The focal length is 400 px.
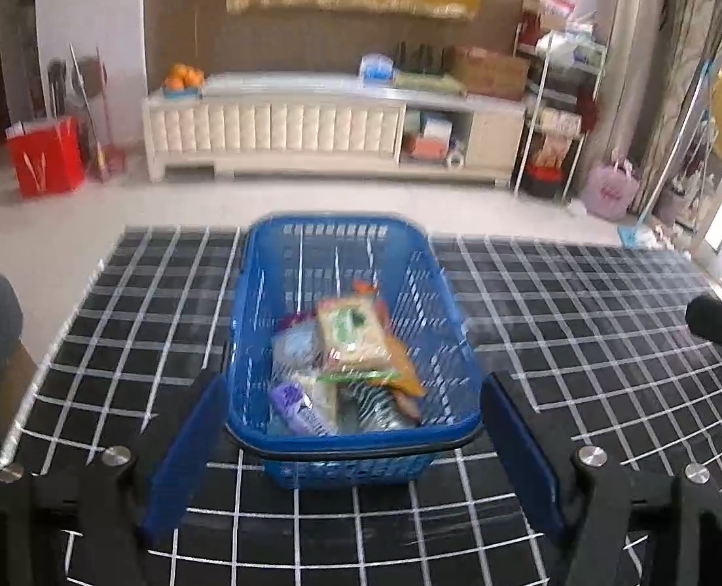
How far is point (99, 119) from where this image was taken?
5.225 feet

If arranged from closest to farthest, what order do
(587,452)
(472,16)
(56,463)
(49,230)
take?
1. (587,452)
2. (56,463)
3. (49,230)
4. (472,16)

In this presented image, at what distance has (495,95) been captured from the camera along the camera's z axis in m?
1.584

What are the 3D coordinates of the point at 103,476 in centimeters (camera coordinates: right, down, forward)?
(-5.2, 3.9, 6.3)

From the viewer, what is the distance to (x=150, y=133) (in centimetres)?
145.2

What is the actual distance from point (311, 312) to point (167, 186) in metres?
1.451

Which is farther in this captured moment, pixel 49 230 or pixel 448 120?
pixel 448 120

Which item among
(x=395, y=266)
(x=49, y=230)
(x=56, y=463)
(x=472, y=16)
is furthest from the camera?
(x=472, y=16)

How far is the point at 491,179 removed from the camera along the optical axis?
72.60 inches

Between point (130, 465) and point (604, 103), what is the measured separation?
2.133 metres

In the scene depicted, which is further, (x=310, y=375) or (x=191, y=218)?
(x=191, y=218)

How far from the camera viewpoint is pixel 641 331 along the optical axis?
49.8 centimetres

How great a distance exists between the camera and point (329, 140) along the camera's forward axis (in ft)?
5.245

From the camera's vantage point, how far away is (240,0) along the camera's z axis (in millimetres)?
1342

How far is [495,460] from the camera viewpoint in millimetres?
345

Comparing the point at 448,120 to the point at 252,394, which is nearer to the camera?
the point at 252,394

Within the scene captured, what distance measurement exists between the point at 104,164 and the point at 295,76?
103.1cm

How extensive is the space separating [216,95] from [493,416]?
5.432 ft

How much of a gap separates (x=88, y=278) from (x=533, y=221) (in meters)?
1.751

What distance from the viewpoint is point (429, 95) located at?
1518 mm

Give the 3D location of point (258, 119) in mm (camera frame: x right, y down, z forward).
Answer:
(-419, -706, 1494)

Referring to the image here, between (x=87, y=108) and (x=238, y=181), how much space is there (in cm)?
94.8

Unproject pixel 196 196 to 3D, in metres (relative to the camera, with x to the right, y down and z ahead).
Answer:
(-0.682, -0.392, 1.528)
